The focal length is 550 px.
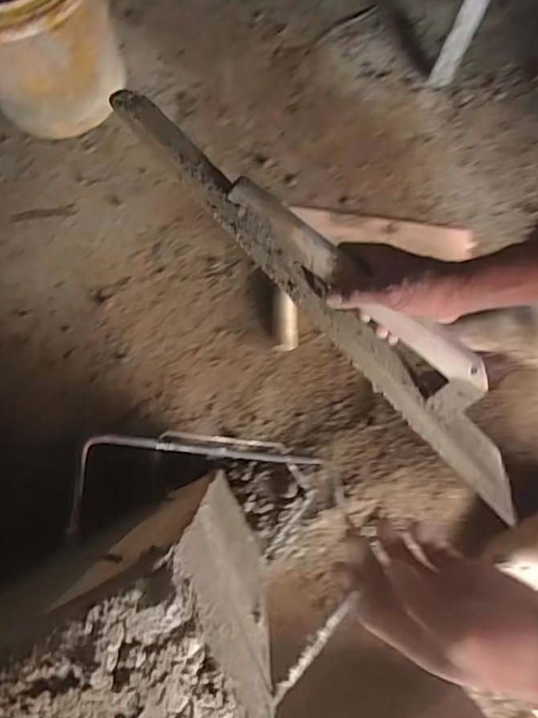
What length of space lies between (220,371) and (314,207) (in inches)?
14.27

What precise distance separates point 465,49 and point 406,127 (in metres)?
0.179

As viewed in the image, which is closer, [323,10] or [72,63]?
[72,63]

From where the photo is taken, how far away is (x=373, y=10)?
109.3cm

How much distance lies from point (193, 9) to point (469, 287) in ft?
3.164

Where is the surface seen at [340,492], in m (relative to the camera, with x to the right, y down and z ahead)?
(0.115, 0.212, 0.950)

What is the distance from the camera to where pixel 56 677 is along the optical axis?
30.0cm

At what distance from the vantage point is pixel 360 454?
3.175 feet

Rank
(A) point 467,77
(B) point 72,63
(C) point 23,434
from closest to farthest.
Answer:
1. (B) point 72,63
2. (C) point 23,434
3. (A) point 467,77

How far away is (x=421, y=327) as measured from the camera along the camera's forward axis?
55.7 centimetres

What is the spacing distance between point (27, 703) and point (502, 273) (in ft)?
1.526

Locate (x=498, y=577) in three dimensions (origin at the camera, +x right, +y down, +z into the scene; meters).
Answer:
(0.160, 0.150, 0.417)

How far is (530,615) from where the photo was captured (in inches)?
15.34

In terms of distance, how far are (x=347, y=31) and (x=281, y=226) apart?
0.802 m

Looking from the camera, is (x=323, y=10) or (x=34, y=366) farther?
(x=323, y=10)

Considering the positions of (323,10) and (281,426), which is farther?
(323,10)

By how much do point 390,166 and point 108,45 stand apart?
575 mm

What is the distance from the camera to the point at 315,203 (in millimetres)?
1046

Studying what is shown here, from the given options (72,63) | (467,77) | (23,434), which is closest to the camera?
(72,63)

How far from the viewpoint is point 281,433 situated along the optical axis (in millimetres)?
984

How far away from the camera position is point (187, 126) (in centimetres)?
104.7

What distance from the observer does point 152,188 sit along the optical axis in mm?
1047

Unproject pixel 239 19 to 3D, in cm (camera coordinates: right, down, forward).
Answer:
(-6.4, -73.0, 109.9)
